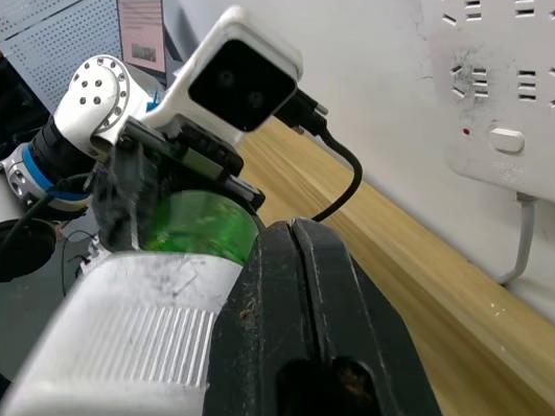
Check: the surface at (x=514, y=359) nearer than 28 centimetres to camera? no
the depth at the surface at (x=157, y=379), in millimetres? I'd say 78 millimetres.
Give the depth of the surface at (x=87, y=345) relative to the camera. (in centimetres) Close to 8.4 centimetres.
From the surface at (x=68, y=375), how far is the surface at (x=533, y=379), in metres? 0.367 metres
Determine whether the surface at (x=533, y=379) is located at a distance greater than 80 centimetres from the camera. no
